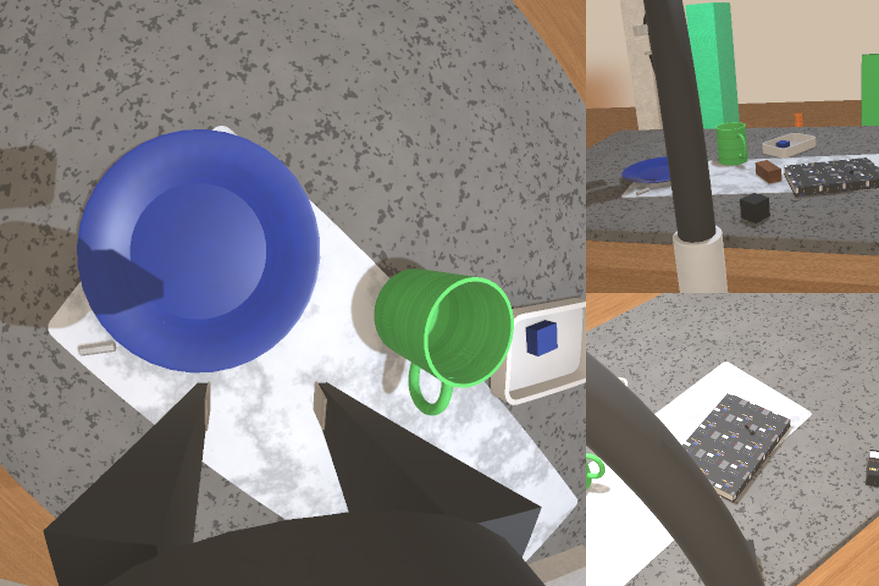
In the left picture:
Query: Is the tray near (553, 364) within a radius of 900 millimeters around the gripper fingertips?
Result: yes
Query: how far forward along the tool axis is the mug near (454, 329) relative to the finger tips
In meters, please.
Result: 0.208
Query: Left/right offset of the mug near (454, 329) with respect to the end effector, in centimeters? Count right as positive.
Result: 19.3
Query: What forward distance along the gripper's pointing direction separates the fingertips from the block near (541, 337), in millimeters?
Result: 209
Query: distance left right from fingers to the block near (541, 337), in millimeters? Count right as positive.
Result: 306
